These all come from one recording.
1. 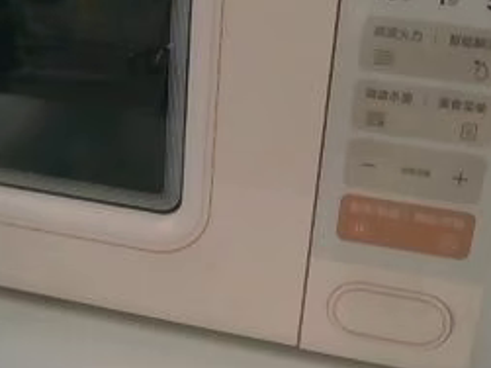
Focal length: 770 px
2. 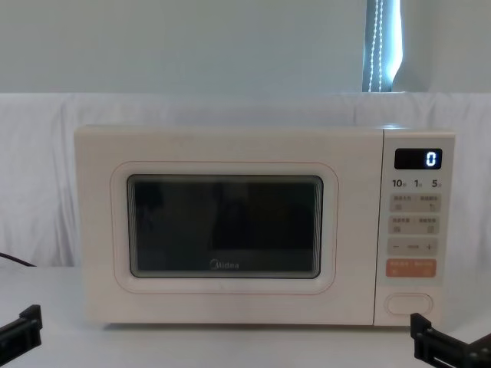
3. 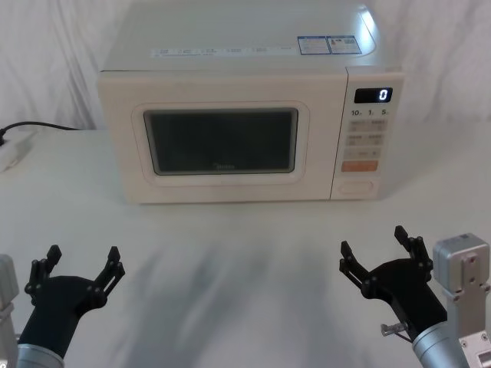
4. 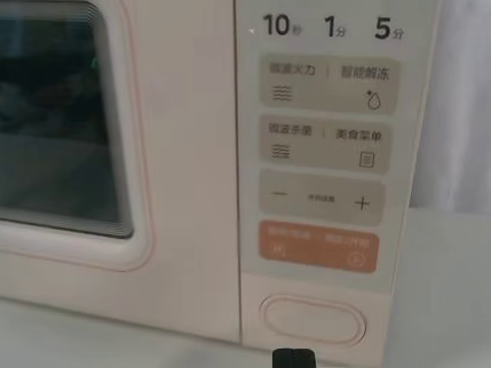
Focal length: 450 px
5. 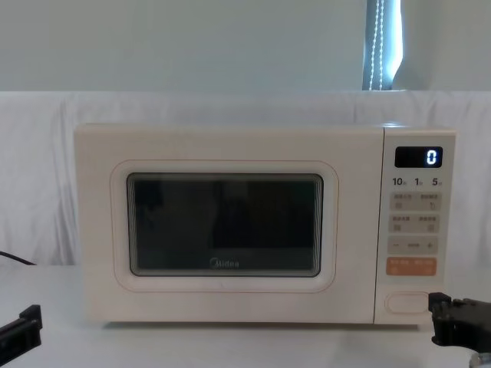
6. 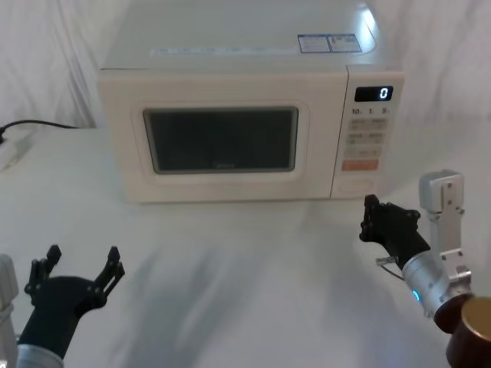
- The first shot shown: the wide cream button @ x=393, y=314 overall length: 0.058 m
